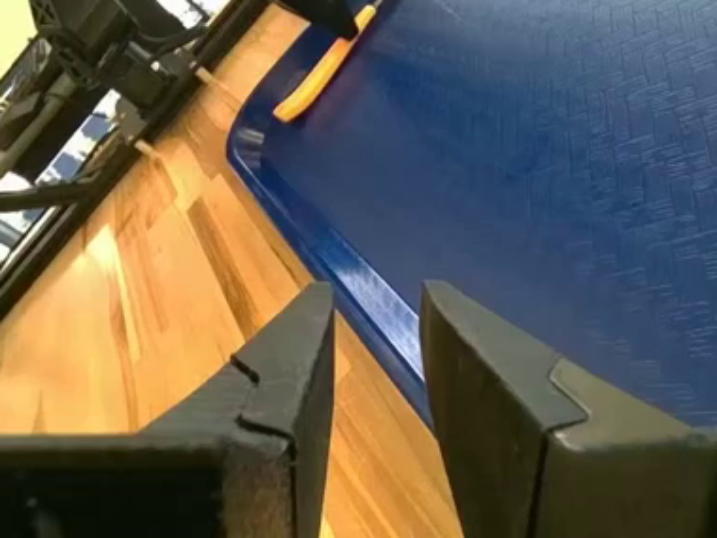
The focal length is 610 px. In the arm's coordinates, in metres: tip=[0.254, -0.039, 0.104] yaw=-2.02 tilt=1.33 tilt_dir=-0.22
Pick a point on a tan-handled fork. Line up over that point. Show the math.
Tan-handled fork: pixel (306, 93)
Going straight down, the gripper lands at: (659, 521)
Error right in the picture ~ -0.118 m
Error up in the picture ~ 0.332 m
Picture right, in the arm's axes = (cos(yaw), sin(yaw)) = (cos(-2.02), sin(-2.02)) = (-0.434, -0.901)
Picture up, in the arm's axes = (-sin(yaw), cos(yaw)) = (0.901, -0.434)
Move = error right * picture right + error up * picture up = -0.118 * (-0.434, -0.901) + 0.332 * (0.901, -0.434) = (0.350, -0.038) m
New position = tip + move = (0.254, -0.039) + (0.350, -0.038) = (0.604, -0.077) m
Length of the move = sqrt(0.350**2 + (-0.038)**2) = 0.352 m
Lined up before moving (within 0.02 m)? 0.352 >= 0.02, so no
